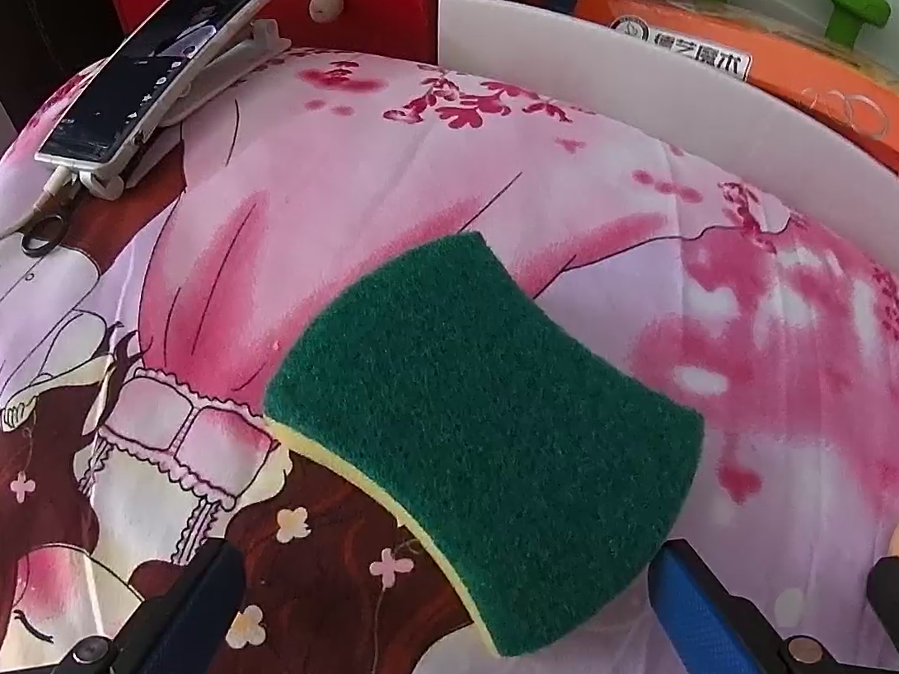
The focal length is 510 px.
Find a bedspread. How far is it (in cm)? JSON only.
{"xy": [63, 436], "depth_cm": 13.4}
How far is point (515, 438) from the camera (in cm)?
11.3
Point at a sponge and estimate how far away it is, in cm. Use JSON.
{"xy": [530, 466], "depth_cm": 11.0}
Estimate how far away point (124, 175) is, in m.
0.187
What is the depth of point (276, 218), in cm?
17.5
